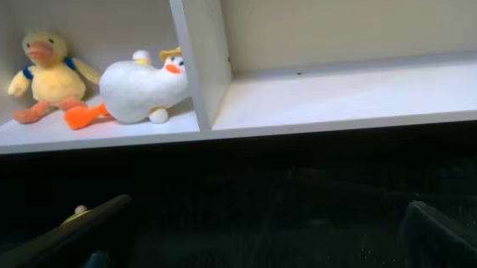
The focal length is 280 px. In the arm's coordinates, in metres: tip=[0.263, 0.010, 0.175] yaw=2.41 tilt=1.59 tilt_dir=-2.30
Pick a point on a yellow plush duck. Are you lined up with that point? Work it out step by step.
Yellow plush duck: at (57, 82)
Where the gripper would land, going straight down: below the image
Error right in the image ~ -0.318 m
Error up in the image ~ 0.297 m
Image right, in the arm's axes = (cos(yaw), sin(yaw)) = (cos(2.41), sin(2.41)) = (-0.744, 0.668)
Image up, in the arm's axes = (-sin(yaw), cos(yaw)) = (-0.668, -0.744)
Move = error right * image right + error up * image up = -0.318 * (-0.744, 0.668) + 0.297 * (-0.668, -0.744) = (0.038, -0.433) m
Goal = tip + move = (0.263, 0.010) + (0.038, -0.433) = (0.301, -0.423) m
Distance to move = sqrt(0.038**2 + (-0.433)**2) = 0.435 m
Lined up (within 0.02 m)? 0.435 >= 0.02, so no
